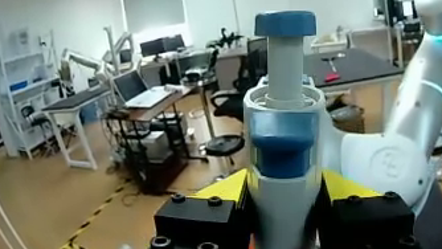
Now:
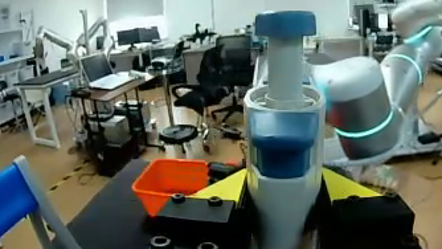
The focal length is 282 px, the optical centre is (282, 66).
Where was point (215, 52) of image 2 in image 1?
[247, 56]
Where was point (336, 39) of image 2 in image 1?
[363, 30]
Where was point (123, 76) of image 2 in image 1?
[159, 91]
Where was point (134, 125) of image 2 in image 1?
[173, 138]
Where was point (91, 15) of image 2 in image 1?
[114, 30]
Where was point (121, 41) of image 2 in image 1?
[145, 53]
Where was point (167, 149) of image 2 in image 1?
[210, 160]
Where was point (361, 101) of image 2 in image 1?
moved
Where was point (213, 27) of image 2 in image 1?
[238, 30]
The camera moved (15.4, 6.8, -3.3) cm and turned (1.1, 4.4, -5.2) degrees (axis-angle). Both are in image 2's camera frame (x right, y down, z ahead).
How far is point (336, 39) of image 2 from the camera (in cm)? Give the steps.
Same point in image 1: (363, 30)
Lens distortion: small
Without the rotation = (363, 30) rotated by (-1.1, -4.4, 5.2) degrees = (343, 42)
Parallax in x = 343 - 336 = 7 px, too small to triangulate
Depth: about 509.4 cm
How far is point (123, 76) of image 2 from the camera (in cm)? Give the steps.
Same point in image 1: (159, 91)
Lens distortion: too large to triangulate
Depth: about 221.4 cm
